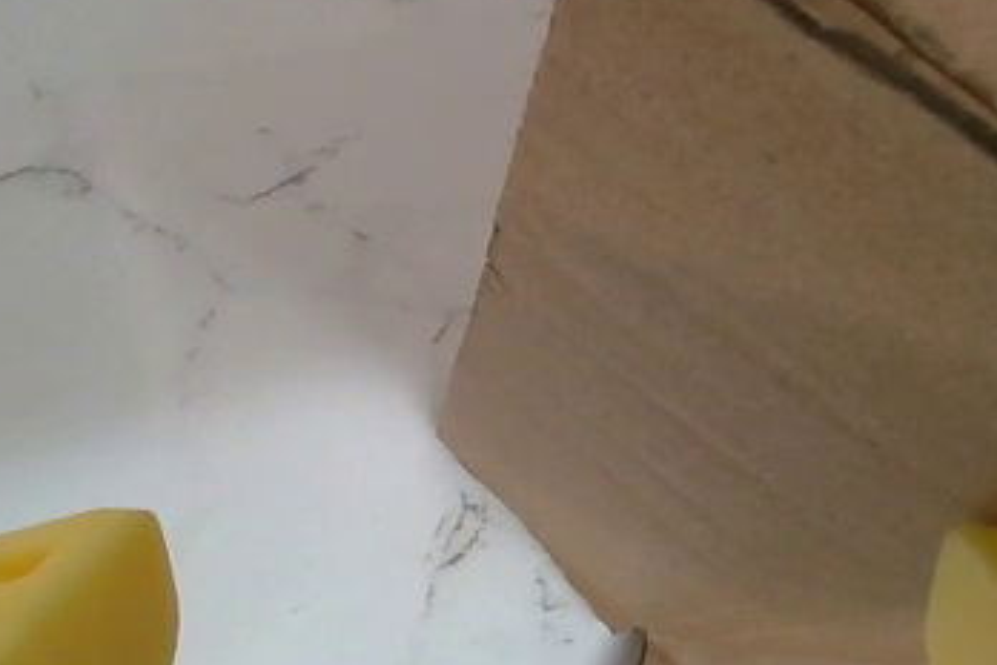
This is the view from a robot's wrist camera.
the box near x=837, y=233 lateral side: Right
